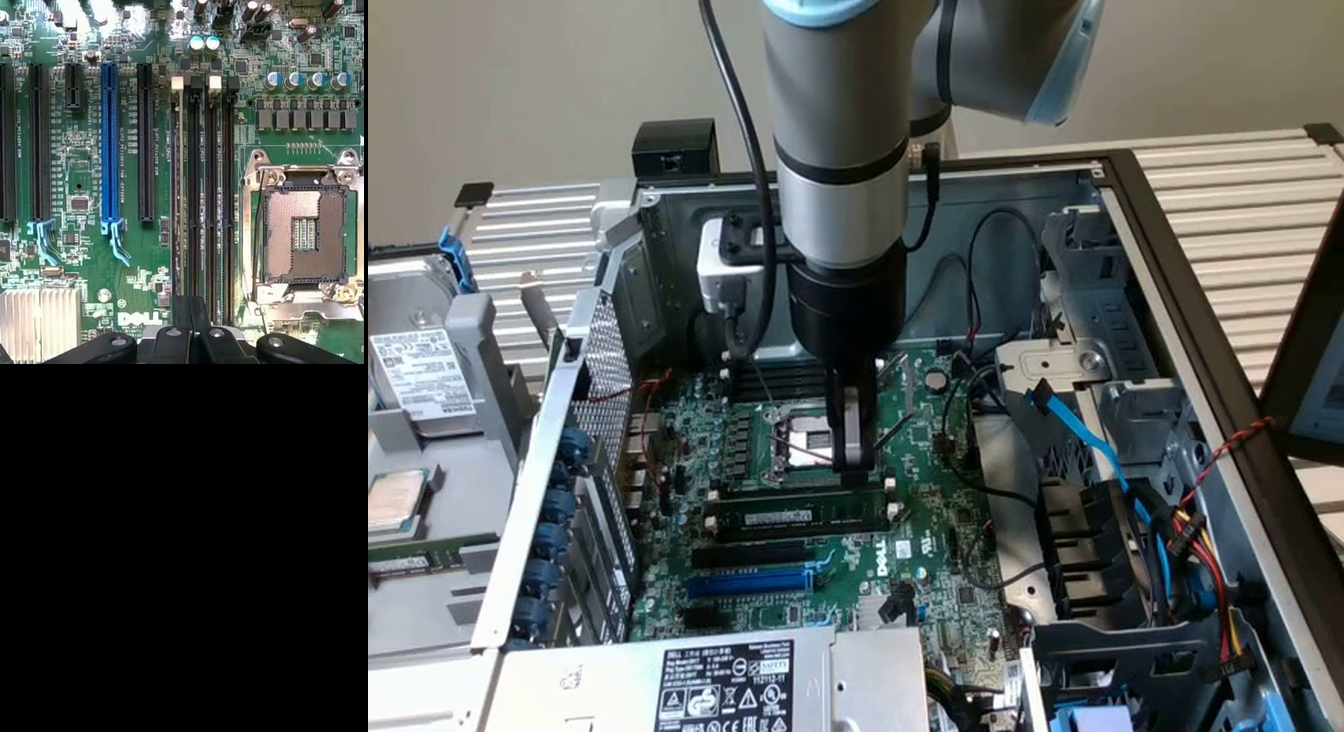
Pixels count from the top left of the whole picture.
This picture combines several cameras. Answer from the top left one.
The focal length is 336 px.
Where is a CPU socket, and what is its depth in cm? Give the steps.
Location: (305, 233)
Endpoints: (303, 165), (303, 316)
Size in pixels = 316 - 165 = 151 px
Real size: about 8.8 cm
Depth = focal length * real size / size in pixels = 336 * 8.8 / 151 = 19.6 cm
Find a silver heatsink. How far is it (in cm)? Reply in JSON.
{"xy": [37, 326], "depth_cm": 19.2}
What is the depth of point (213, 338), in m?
0.097
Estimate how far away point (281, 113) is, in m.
0.195
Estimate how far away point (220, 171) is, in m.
0.200
